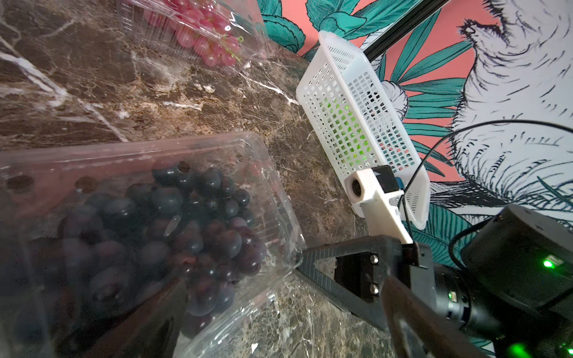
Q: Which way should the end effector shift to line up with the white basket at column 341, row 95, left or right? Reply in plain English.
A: My answer: right.
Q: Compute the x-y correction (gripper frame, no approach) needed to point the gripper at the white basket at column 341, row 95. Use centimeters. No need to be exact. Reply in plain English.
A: To line the gripper up with the white basket at column 341, row 95 in its own frame, it should move 9 centimetres to the right and 5 centimetres up.
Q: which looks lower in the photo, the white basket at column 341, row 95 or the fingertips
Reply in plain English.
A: The fingertips are lower in the photo.
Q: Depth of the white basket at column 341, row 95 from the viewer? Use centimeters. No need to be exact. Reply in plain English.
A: Its depth is about 32 centimetres.
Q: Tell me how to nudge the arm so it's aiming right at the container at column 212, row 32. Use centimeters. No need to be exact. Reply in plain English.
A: Adjust 8 centimetres to the left and 12 centimetres up.
